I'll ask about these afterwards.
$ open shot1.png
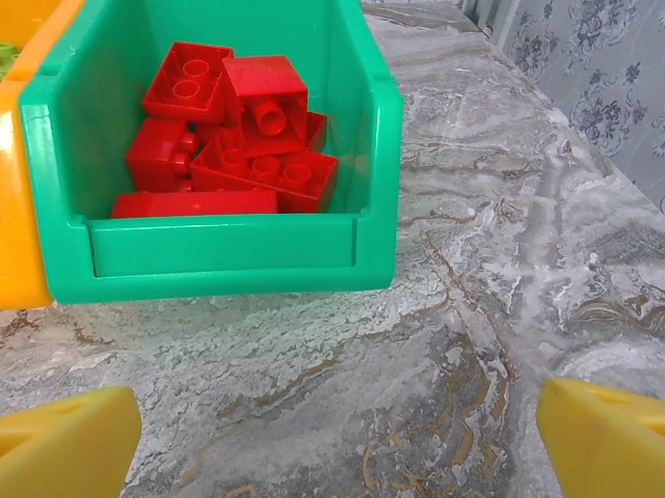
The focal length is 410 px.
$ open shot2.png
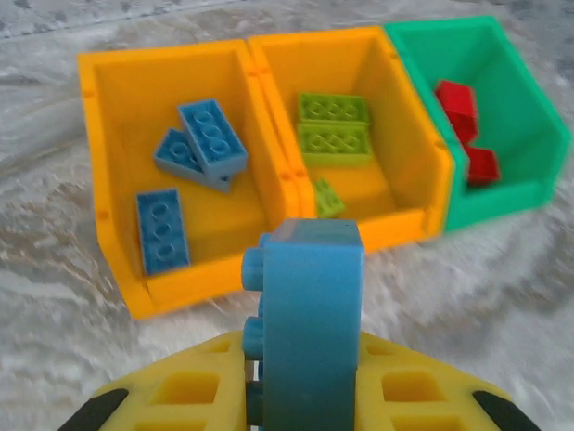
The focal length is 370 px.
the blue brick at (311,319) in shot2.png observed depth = 6.6 centimeters
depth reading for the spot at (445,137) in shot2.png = 27.2 centimeters
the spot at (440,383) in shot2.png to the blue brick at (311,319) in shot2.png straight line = 2.6 centimeters
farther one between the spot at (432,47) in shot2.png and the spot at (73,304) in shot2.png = the spot at (432,47) in shot2.png
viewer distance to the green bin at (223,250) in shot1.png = 14.2 centimeters
